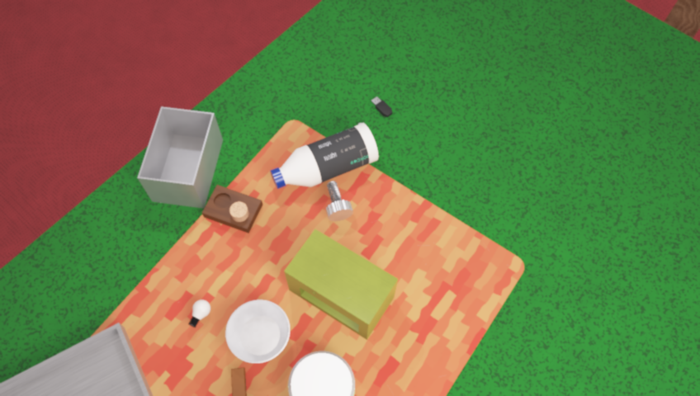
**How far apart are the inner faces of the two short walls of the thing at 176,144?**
118mm.

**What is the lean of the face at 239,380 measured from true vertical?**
89°.

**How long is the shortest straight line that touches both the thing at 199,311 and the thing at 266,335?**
37mm.

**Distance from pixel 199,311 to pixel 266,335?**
96mm.

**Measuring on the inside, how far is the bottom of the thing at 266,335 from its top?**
23mm.

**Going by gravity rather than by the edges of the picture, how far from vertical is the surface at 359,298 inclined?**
90°.

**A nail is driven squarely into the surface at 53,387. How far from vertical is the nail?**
0°.

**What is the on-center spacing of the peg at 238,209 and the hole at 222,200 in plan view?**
36mm.

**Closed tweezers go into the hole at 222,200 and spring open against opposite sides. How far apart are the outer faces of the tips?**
25mm.

